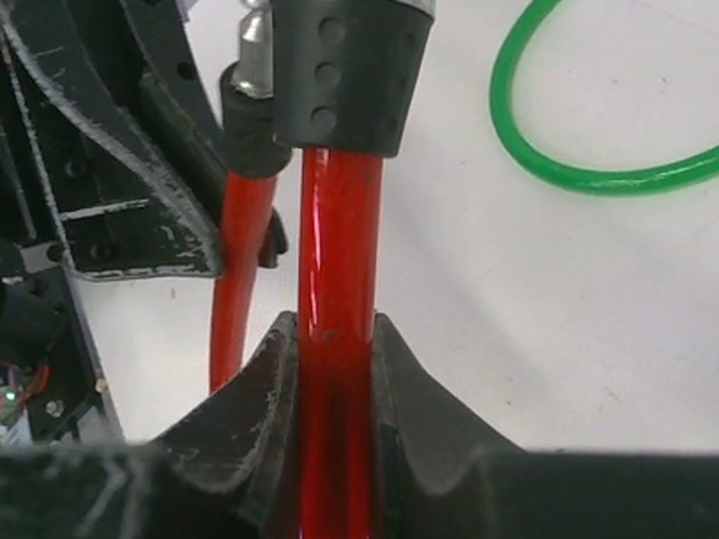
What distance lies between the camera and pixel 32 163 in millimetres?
244

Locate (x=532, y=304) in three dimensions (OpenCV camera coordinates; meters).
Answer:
(0.091, 0.018, 0.366)

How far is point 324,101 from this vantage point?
0.10 meters

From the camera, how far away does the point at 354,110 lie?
0.10 metres

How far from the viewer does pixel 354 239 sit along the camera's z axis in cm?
10.6

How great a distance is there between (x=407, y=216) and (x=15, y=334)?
0.33 metres

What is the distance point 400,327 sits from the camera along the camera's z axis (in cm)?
40.6

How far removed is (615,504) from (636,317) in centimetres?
32.4

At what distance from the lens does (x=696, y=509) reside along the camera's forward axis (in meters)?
0.03

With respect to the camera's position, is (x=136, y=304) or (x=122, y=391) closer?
(x=122, y=391)

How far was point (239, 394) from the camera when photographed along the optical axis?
0.10m

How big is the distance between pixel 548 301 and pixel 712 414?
0.308 feet

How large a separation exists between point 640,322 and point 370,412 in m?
0.26

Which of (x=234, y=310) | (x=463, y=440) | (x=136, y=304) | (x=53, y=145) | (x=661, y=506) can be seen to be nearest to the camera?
(x=661, y=506)

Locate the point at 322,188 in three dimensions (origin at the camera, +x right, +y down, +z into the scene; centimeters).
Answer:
(-0.6, -1.2, 10.3)

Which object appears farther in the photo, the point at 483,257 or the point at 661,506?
the point at 483,257

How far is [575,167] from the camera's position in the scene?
1.264 feet

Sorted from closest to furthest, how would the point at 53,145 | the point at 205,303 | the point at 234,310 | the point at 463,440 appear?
1. the point at 463,440
2. the point at 234,310
3. the point at 53,145
4. the point at 205,303

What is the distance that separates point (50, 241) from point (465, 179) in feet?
0.84

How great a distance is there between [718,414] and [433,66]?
291 millimetres

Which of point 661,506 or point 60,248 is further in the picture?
point 60,248

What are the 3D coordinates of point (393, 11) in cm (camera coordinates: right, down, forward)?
(0.5, -3.6, 9.4)

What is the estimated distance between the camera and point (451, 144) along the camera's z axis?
1.448 feet
